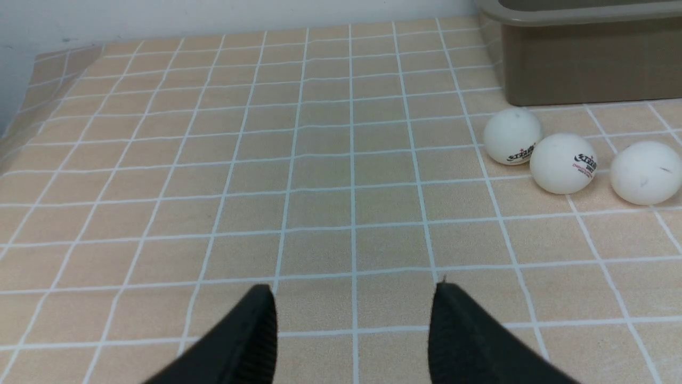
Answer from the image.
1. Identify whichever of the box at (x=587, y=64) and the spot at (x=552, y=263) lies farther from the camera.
box at (x=587, y=64)
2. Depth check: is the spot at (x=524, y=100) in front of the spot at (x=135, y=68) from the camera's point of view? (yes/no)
yes
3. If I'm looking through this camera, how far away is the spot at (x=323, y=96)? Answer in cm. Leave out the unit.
44.2
